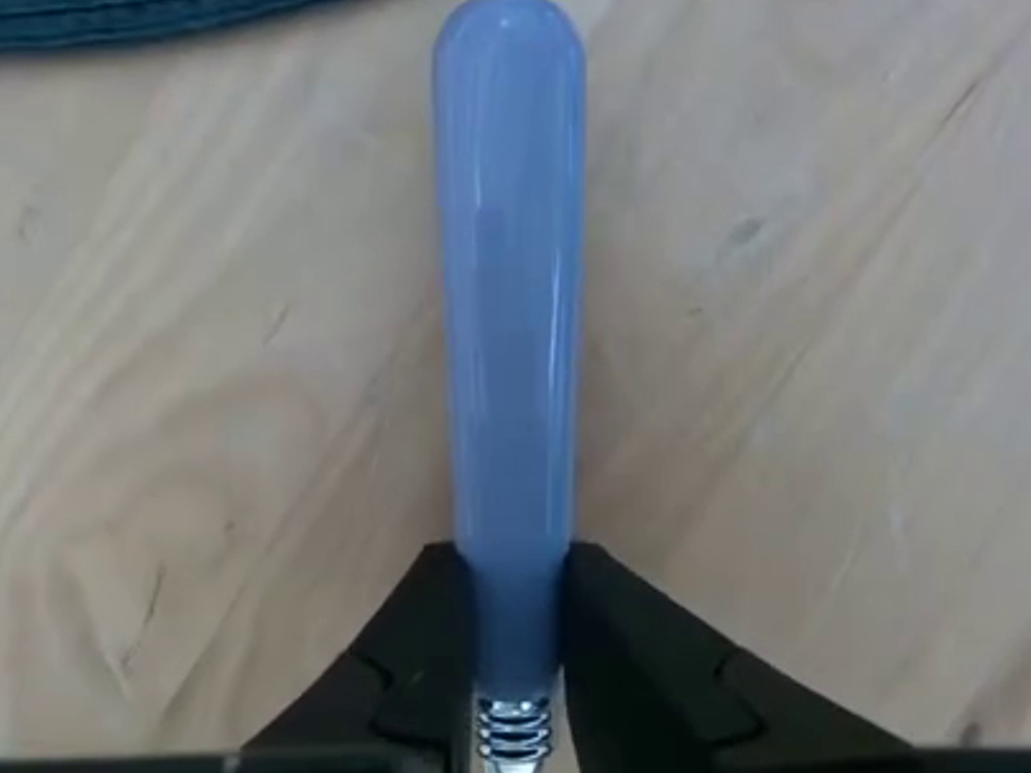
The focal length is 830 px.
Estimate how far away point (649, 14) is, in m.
0.11
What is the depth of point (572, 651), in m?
0.09
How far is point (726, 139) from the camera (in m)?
0.11
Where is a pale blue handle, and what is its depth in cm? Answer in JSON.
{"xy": [498, 320], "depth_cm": 8.9}
